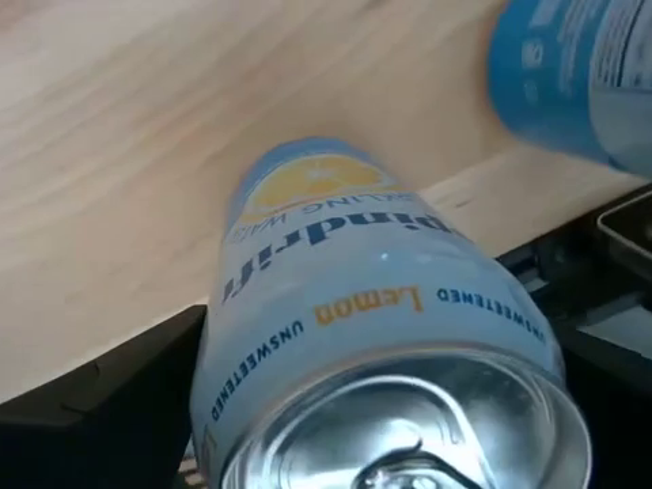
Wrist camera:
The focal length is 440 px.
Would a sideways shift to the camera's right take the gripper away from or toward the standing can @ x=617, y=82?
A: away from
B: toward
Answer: B
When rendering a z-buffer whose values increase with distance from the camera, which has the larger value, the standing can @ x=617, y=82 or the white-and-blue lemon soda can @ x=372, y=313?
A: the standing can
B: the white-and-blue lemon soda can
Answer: A
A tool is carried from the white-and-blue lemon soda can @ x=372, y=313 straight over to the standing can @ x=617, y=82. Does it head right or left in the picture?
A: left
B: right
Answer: B
